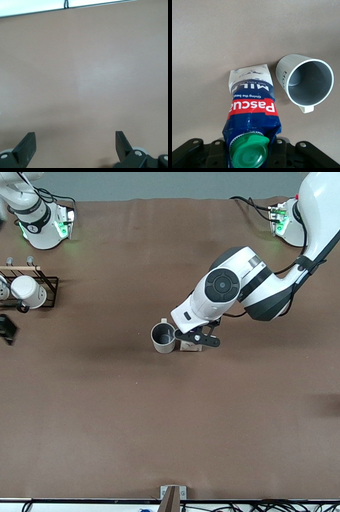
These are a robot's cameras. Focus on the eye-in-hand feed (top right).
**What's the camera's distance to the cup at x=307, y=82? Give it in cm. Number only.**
28.6

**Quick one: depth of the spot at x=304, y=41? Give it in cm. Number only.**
28.8

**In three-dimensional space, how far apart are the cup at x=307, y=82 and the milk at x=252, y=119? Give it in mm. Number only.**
210

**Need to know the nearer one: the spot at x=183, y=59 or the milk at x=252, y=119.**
milk at x=252, y=119

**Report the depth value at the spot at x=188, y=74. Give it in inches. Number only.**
11.5

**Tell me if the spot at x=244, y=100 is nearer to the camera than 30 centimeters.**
yes

